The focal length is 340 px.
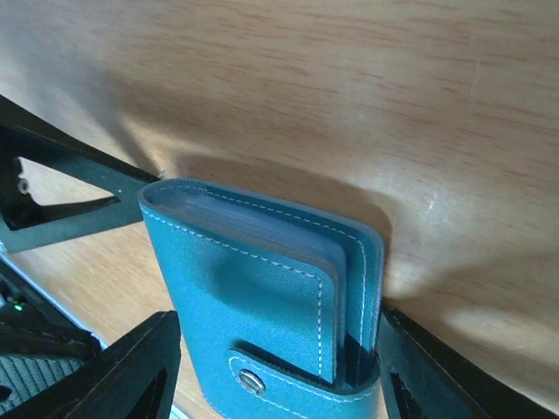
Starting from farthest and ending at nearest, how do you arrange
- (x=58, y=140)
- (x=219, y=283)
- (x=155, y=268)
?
(x=155, y=268)
(x=58, y=140)
(x=219, y=283)

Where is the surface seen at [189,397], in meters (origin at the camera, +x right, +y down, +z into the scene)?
(-0.058, 0.127, 0.227)

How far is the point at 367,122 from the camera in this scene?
2.87 inches

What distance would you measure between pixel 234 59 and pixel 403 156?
1.85 inches

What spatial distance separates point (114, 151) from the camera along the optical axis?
0.454 feet

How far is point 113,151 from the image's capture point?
13.9 centimetres

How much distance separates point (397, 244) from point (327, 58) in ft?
0.149

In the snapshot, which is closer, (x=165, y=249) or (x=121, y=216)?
(x=165, y=249)

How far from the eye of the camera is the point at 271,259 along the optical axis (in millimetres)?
80

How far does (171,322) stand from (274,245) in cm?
3.4

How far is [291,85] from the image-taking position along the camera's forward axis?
0.079 meters

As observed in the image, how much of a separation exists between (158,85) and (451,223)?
90mm

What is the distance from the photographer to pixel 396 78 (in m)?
0.066

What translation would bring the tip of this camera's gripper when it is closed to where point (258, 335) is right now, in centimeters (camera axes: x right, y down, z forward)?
(-0.6, 0.2, 0.0)

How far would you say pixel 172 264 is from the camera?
10.6cm

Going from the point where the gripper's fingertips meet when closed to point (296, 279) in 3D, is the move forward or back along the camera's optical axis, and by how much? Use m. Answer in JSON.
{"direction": "back", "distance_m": 0.017}

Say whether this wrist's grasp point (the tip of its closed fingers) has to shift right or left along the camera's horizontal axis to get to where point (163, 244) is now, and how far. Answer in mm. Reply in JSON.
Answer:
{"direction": "left", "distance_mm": 35}

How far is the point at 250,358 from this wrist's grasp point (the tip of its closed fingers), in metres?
0.014

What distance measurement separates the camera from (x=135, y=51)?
0.104m

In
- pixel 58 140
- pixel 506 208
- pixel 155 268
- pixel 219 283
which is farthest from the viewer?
pixel 155 268

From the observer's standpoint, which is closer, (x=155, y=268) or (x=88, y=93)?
(x=88, y=93)

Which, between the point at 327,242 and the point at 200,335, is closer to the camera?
the point at 327,242

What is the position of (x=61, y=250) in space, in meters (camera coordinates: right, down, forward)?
(-0.153, 0.031, 0.242)

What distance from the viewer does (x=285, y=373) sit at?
9.4 cm

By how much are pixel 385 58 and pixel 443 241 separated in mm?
40

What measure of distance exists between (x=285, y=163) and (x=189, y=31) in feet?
0.139

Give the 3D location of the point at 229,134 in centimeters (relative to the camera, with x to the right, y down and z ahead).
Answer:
(-1.4, -2.0, 9.8)
